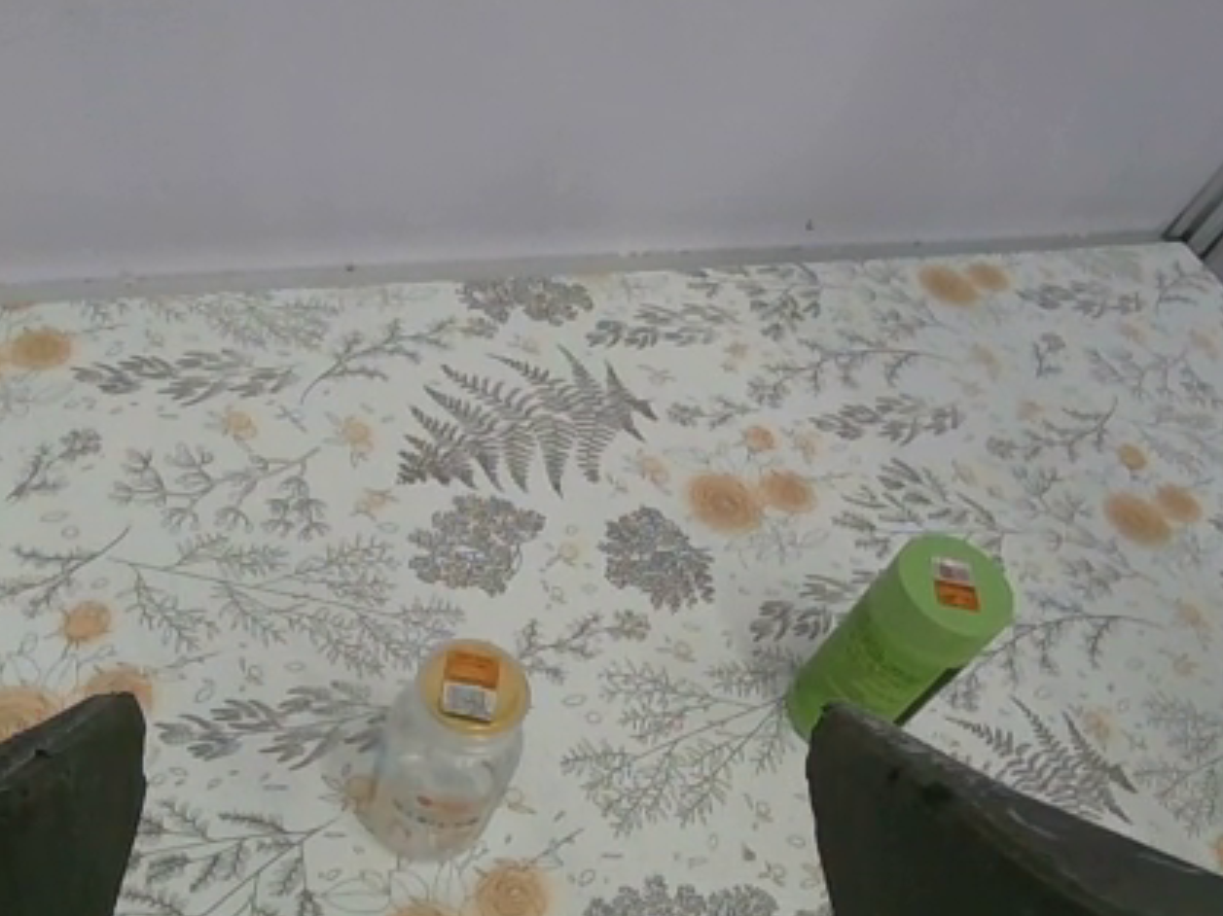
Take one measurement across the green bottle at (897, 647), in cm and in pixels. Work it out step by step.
Actual span ~ 4.6 cm
Edges: (855, 605), (938, 688)
Apparent span = sqrt((938 - 855)**2 + (688 - 605)**2) = 117 px
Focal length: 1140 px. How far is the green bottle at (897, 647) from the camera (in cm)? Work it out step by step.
Depth = focal length * actual span / apparent span = 1140 * 4.6 / 117 = 44.8 cm
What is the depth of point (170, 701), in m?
0.464
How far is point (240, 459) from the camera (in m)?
0.546
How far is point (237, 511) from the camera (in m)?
0.527
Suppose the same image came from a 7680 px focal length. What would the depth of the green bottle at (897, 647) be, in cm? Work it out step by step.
Depth = focal length * actual span / apparent span = 7680 * 4.6 / 117 = 301.9 cm
